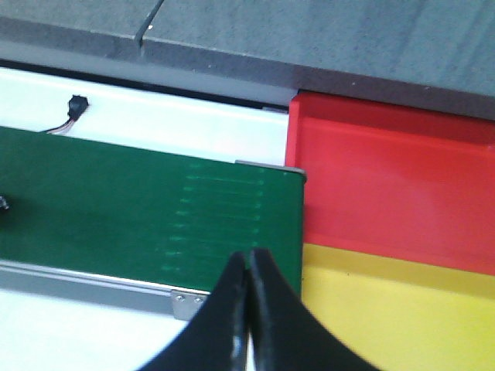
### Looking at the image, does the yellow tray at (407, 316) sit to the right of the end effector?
Yes

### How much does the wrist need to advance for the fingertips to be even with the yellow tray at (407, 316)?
~220mm

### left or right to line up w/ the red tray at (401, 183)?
Right

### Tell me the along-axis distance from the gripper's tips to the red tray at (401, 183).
~372mm

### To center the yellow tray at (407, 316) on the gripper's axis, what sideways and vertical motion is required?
161mm right, then 201mm down

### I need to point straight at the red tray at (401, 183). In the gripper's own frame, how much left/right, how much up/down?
199mm right, then 115mm down

